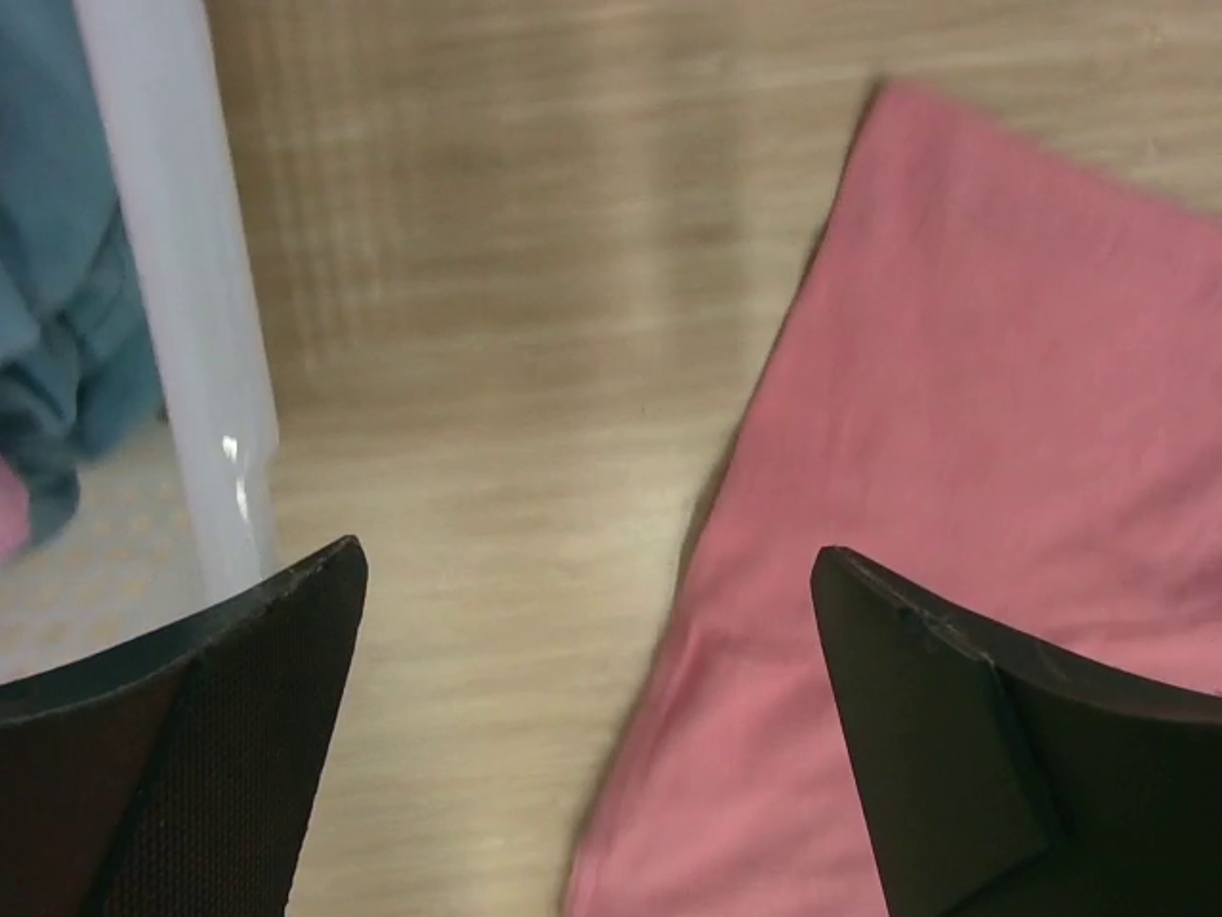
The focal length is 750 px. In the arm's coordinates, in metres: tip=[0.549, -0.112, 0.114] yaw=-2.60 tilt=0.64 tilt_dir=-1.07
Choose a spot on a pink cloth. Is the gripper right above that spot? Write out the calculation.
Pink cloth: pixel (986, 411)
Going straight down, the gripper lands at: (588, 451)
Gap right in the image ~ 0.128 m
Gap up in the image ~ 0.014 m
Image right, in the arm's axes = (cos(yaw), sin(yaw)) = (cos(-2.60), sin(-2.60)) = (-0.857, -0.516)
Image up, in the arm's axes = (-sin(yaw), cos(yaw)) = (0.516, -0.857)
Move = gap right * image right + gap up * image up = 0.128 * (-0.857, -0.516) + 0.014 * (0.516, -0.857) = (-0.102, -0.078) m
Target = tip + move = (0.549, -0.112) + (-0.102, -0.078) = (0.447, -0.190) m
Length of the move = sqrt((-0.102)**2 + (-0.078)**2) = 0.128 m
Lined up (within 0.02 m)? 0.128 >= 0.02, so no
